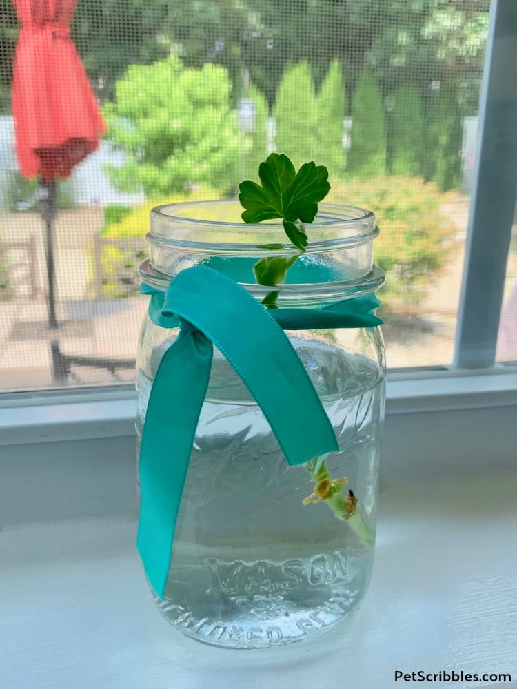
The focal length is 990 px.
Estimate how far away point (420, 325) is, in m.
0.401
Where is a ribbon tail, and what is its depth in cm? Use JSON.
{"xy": [159, 443], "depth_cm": 27.3}
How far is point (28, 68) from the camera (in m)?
0.336
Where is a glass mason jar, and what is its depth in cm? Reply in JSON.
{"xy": [236, 456], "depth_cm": 31.3}
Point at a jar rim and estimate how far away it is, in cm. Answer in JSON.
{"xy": [234, 232], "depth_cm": 28.4}
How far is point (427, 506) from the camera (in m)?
0.374
